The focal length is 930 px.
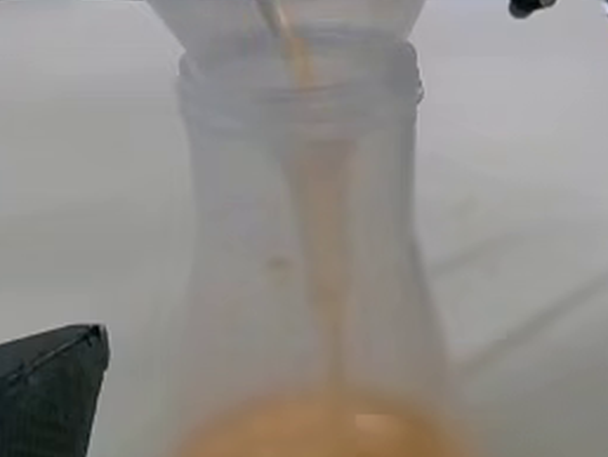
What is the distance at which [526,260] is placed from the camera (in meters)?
0.34

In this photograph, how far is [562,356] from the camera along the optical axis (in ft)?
0.94

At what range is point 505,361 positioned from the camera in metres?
0.28

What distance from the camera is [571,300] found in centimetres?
31.8

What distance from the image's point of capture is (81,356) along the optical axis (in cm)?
9.5

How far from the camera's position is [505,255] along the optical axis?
1.142 ft

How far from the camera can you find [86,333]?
9.8cm
